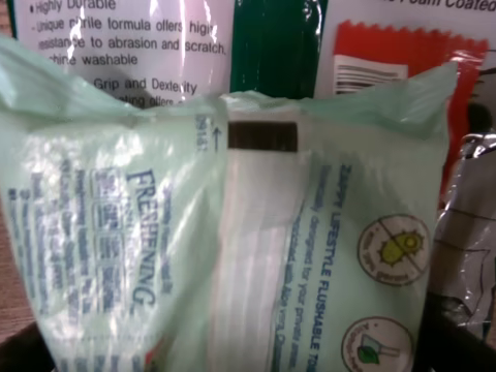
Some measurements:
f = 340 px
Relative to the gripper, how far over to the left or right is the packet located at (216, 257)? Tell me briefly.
Should be 4 millimeters left.
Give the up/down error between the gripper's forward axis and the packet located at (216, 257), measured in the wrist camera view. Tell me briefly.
Offset is 36 millimeters up.
